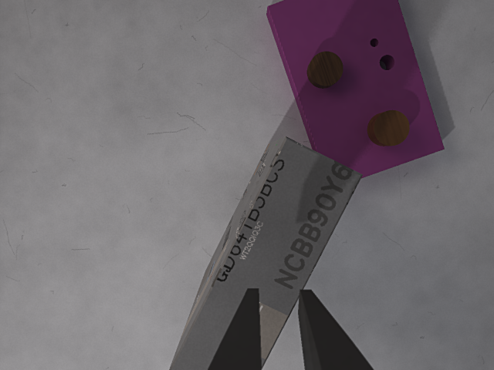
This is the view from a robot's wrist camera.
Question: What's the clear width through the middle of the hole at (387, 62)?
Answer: 10 millimetres

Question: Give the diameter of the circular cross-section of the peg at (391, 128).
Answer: 24 millimetres

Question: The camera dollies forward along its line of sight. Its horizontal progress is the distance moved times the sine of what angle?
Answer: 5 degrees

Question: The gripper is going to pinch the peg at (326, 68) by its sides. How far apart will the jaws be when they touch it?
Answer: 23 millimetres

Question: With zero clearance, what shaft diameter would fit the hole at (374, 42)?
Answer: 6 millimetres

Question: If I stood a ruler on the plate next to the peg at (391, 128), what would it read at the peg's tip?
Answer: 15 millimetres

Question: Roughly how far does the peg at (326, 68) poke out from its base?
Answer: 10 millimetres

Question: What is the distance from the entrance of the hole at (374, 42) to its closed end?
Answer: 6 millimetres

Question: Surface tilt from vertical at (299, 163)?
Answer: 90 degrees

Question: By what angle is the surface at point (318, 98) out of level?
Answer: 0 degrees

